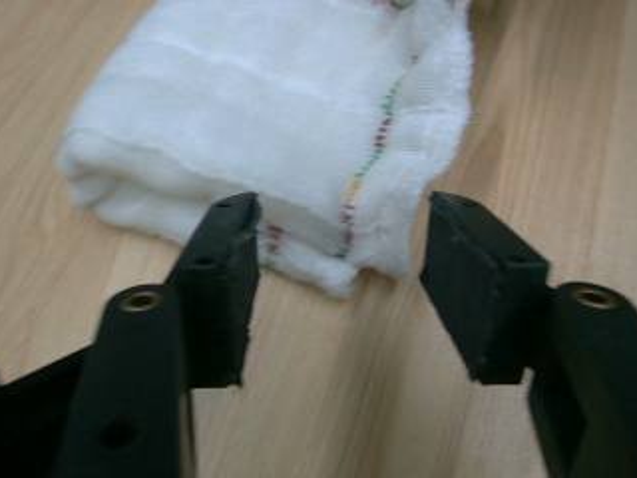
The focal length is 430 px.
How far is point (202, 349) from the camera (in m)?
0.080
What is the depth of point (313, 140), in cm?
14.5
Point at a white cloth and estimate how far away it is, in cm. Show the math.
Position in the image: (291, 100)
Edges: (113, 54), (449, 163)
Span in pixels = √((449 − 113)² + (163 − 54)²) = 353 px
Actual span ≈ 12.4 cm
Depth = focal length × actual span ÷ span in pixels = 430 × 12.4 ÷ 353 = 15.1 cm
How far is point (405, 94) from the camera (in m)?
0.145
